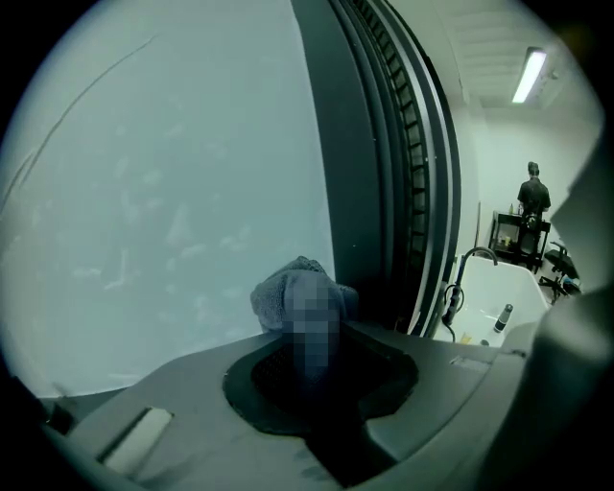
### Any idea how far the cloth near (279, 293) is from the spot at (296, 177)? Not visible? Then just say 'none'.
approx. 3.7 inches

